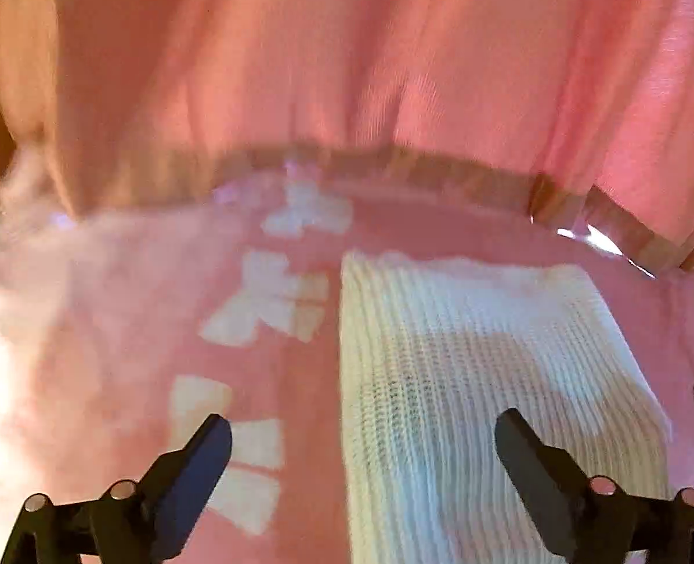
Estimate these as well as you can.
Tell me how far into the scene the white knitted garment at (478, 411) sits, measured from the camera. 17.3 centimeters
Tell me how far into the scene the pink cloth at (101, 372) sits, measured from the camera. 22.4 centimeters
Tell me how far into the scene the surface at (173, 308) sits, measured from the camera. 28.2 centimeters
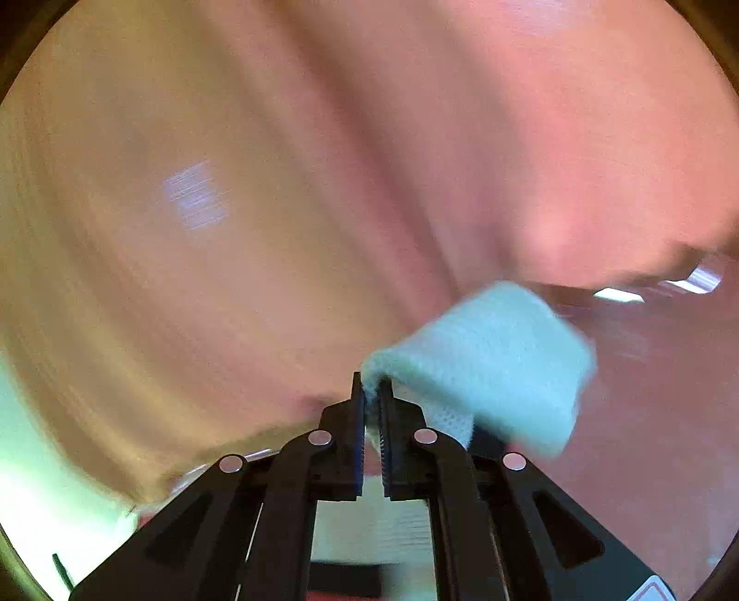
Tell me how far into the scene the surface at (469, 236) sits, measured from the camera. 24.7 centimeters
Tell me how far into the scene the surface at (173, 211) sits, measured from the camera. 20.4 centimeters
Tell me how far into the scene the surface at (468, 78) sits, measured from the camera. 17.6 centimeters
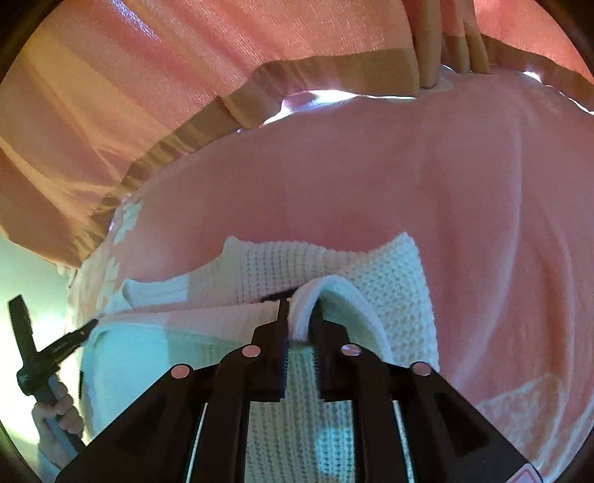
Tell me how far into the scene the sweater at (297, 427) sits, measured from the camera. 10.2 centimeters
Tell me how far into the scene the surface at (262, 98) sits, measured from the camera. 27.2 centimeters
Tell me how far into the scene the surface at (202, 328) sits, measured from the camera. 14.7 centimeters
